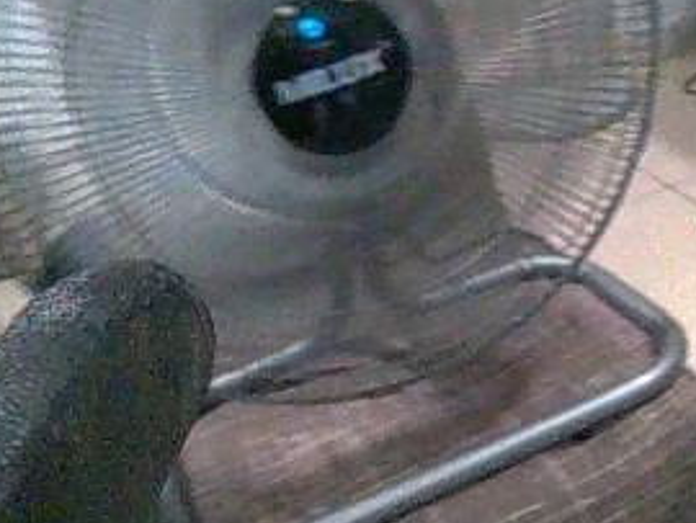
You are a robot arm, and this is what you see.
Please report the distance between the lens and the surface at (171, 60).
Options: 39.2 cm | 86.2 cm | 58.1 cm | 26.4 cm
58.1 cm
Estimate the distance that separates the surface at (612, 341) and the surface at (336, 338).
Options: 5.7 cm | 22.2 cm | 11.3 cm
22.2 cm
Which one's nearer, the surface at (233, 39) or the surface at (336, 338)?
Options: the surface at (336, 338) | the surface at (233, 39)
the surface at (233, 39)
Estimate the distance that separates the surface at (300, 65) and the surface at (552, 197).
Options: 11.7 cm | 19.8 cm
19.8 cm
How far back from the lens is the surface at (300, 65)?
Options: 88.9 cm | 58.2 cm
58.2 cm
